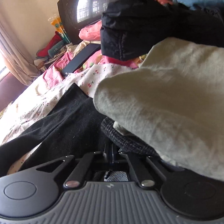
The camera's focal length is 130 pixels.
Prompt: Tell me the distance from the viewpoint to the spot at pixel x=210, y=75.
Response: 11.6 centimetres.

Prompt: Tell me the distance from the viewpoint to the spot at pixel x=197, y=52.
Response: 13.8 centimetres.

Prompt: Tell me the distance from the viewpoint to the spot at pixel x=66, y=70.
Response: 59.3 centimetres.

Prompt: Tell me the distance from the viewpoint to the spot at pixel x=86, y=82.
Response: 34.2 centimetres.

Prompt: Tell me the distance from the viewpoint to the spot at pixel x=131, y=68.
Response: 27.9 centimetres.

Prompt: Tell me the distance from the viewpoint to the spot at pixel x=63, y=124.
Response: 22.6 centimetres.

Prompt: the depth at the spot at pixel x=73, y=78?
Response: 40.0 centimetres.

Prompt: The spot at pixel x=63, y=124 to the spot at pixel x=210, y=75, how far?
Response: 24.7 centimetres.

